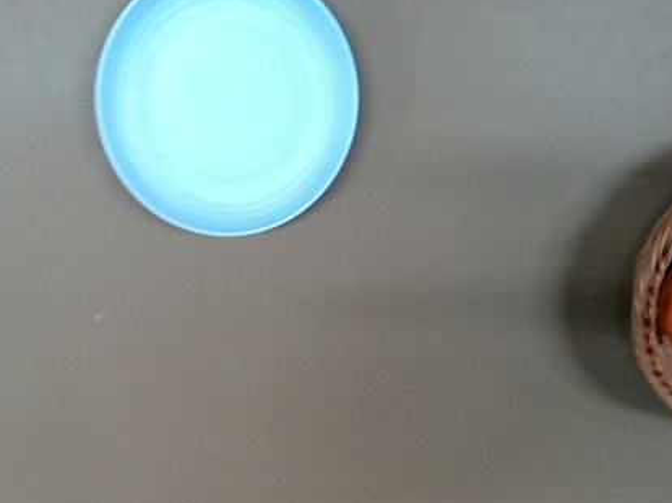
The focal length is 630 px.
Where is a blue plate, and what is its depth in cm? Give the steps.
Pixel: (226, 78)
Endpoints: (94, 98), (357, 98)
Apparent span = 357 − 94 = 263 px
Actual span ≈ 19.9 cm
Depth = focal length × actual span ÷ apparent span = 630 × 19.9 ÷ 263 = 47.7 cm
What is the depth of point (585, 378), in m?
0.57
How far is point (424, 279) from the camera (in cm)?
54.2
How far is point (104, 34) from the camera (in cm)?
48.4
